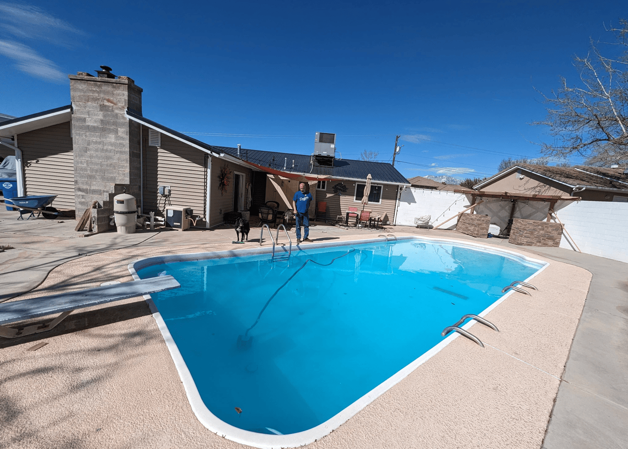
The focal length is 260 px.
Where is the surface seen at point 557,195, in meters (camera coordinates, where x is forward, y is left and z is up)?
(10.84, -10.16, 1.19)

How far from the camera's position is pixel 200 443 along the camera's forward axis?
60.6 inches

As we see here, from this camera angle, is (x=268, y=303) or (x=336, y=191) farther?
(x=336, y=191)

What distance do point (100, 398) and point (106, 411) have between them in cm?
16

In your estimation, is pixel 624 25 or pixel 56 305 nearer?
pixel 56 305

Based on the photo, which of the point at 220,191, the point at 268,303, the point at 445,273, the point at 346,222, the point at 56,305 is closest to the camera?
the point at 56,305

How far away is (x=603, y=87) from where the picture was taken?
11.5 metres

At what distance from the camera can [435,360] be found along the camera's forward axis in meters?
2.60

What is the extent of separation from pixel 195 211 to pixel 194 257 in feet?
11.6

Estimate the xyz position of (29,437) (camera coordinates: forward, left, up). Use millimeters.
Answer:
(1510, 1649, -1232)

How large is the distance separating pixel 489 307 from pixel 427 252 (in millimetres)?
5300

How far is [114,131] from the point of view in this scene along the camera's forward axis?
7.79 meters

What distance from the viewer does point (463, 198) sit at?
14.0 metres

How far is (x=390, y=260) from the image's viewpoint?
26.3 feet

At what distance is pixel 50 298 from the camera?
8.98 ft

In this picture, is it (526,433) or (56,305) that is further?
(56,305)

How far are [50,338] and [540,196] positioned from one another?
1448 cm

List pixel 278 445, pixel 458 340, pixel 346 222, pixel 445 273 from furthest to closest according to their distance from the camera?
pixel 346 222, pixel 445 273, pixel 458 340, pixel 278 445

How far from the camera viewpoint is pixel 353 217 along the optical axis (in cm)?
1296

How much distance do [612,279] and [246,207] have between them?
41.4ft

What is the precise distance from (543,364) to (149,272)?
5.89m

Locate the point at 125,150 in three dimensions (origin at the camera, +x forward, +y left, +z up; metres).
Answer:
(7.87, 5.71, 2.25)

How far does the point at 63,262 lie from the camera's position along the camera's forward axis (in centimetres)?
438
